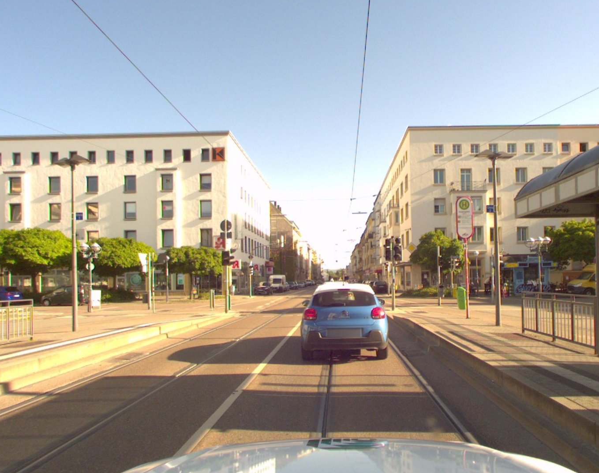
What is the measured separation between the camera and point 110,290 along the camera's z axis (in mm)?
40910

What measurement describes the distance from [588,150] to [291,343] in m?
7.35

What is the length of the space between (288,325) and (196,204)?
1438 inches

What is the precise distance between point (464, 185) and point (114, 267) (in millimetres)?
35482

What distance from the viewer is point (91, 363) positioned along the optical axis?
327 inches

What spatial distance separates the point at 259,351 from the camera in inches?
361

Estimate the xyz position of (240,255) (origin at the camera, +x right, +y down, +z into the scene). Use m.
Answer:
(-6.95, 2.51, 53.03)

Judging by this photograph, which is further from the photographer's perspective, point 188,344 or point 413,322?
point 413,322

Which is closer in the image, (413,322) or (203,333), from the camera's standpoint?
(413,322)

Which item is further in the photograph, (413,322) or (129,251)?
(129,251)

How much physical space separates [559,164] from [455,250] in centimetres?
3090

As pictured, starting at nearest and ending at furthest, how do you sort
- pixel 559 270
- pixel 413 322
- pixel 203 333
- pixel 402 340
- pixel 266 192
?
pixel 402 340, pixel 413 322, pixel 203 333, pixel 559 270, pixel 266 192

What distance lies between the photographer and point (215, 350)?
952cm

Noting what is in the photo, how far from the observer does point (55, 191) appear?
1990 inches

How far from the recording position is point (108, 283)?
4873 centimetres

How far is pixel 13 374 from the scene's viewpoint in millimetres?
6797

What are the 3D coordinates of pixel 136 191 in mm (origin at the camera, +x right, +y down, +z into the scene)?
(-17534, -4658, 49301)

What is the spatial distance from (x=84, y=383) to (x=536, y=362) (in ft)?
22.1

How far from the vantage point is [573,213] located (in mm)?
6601

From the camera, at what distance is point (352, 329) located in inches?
300

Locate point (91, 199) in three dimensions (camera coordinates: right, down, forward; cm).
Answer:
(-2254, -382, 4985)

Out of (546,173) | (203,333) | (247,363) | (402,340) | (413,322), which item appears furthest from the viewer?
(203,333)

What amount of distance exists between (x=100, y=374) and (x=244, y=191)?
49.7m
